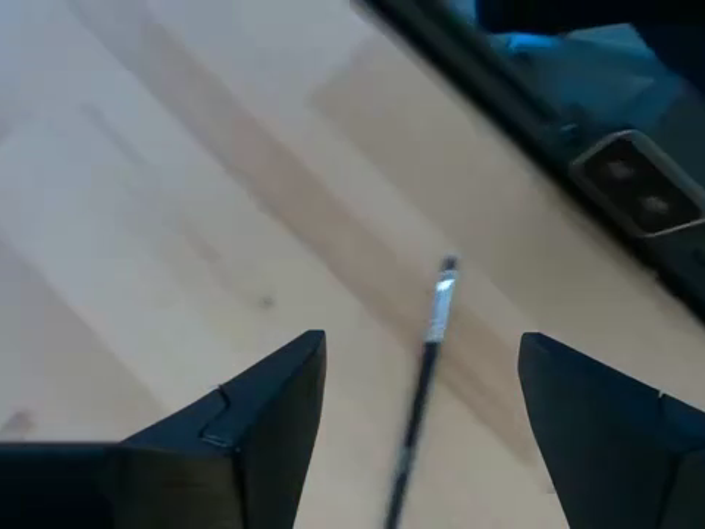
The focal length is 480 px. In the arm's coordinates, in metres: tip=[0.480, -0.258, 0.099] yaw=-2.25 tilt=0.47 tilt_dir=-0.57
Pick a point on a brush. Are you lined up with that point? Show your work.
Brush: at (420, 385)
Spot straight below the gripper: (415, 340)
Offset right in the image ≈ 0.002 m
Offset up in the image ≈ -0.019 m
Image right, in the arm's axes = (cos(yaw), sin(yaw)) = (cos(-2.25), sin(-2.25)) = (-0.628, -0.778)
Image up, in the arm's axes = (-sin(yaw), cos(yaw)) = (0.778, -0.628)
Move = offset right × image right + offset up × image up = 0.002 × (-0.628, -0.778) + (-0.019) × (0.778, -0.628) = (-0.016, 0.010) m
New position = tip + move = (0.480, -0.258) + (-0.016, 0.010) = (0.464, -0.248) m
Length of the move = √((-0.016)² + 0.010²) = 0.019 m
Lined up (within 0.02 m)? 0.019 < 0.02, so yes
